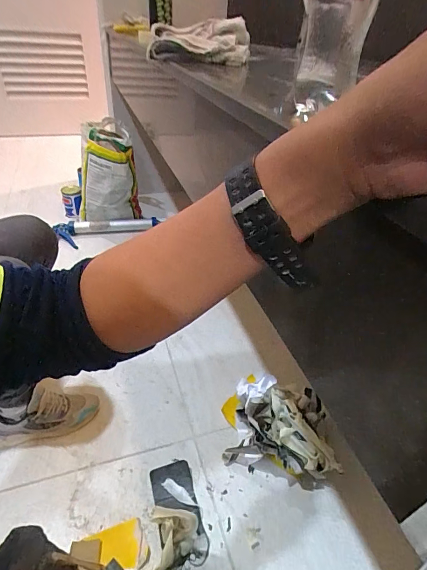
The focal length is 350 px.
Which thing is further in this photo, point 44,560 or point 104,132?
point 104,132

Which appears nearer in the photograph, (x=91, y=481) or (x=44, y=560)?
(x=44, y=560)

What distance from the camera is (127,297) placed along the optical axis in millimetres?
255

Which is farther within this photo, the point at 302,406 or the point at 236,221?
the point at 302,406

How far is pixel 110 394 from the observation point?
3.292 feet

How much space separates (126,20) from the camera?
1.382 m

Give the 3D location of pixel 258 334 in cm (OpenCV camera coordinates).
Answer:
(15.5, 17.2, 121.9)

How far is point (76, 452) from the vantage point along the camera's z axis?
0.875 meters

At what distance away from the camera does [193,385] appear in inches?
41.15

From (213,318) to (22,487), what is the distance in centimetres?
69.5

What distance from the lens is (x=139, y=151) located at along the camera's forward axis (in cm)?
184.3

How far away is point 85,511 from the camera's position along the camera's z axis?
77.5 cm

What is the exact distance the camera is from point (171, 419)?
967 mm

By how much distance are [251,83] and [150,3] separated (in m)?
0.888

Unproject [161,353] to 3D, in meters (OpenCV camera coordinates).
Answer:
(-0.164, 0.214, 1.105)

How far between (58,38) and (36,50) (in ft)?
0.557

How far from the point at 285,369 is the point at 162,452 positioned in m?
0.514

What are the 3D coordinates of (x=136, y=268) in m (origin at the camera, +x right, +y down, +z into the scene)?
(-0.055, -0.011, 0.252)

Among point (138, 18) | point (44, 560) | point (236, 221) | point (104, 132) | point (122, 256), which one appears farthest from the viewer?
point (104, 132)

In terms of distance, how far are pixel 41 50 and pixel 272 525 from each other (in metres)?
2.758

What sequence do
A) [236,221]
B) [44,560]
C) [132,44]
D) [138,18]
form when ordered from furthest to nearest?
[132,44], [138,18], [44,560], [236,221]

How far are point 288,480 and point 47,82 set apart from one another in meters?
2.688

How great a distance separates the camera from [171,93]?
2178mm
